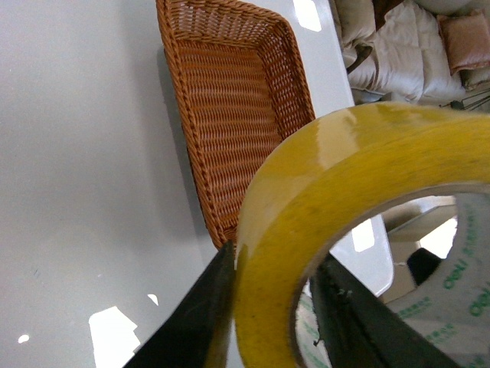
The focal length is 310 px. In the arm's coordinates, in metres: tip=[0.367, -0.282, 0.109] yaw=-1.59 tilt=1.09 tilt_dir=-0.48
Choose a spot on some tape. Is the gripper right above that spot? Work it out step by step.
Tape: pixel (321, 229)
Spot straight below the gripper: (62, 289)
Error right in the picture ≈ -0.014 m (measured in the arm's xy plane; from this camera angle, the point appears right of the landing spot)
Error up in the picture ≈ -0.001 m
Picture right, in the arm's axes = (cos(yaw), sin(yaw)) = (cos(-1.59), sin(-1.59)) = (-0.019, -1.000)
Picture up, in the arm's axes = (-sin(yaw), cos(yaw)) = (1.000, -0.019)
Move = error right * picture right + error up * picture up = -0.014 * (-0.019, -1.000) + (-0.001) * (1.000, -0.019) = (-0.001, 0.014) m
New position = tip + move = (0.367, -0.282) + (-0.001, 0.014) = (0.366, -0.268) m
Length of the move = sqrt((-0.001)^2 + 0.014^2) = 0.014 m
Lined up (within 0.02 m)? 0.014 < 0.02, so yes
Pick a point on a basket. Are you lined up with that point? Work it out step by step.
Basket: pixel (238, 106)
Spot straight below the gripper: (62, 289)
Error right in the picture ≈ 0.171 m
Error up in the picture ≈ 0.275 m
Picture right, in the arm's axes = (cos(yaw), sin(yaw)) = (cos(-1.59), sin(-1.59)) = (-0.019, -1.000)
Picture up, in the arm's axes = (-sin(yaw), cos(yaw)) = (1.000, -0.019)
Move = error right * picture right + error up * picture up = 0.171 * (-0.019, -1.000) + 0.275 * (1.000, -0.019) = (0.272, -0.176) m
New position = tip + move = (0.367, -0.282) + (0.272, -0.176) = (0.639, -0.458) m
Length of the move = sqrt(0.272^2 + (-0.176)^2) = 0.324 m
Lined up (within 0.02 m)? 0.324 >= 0.02, so no
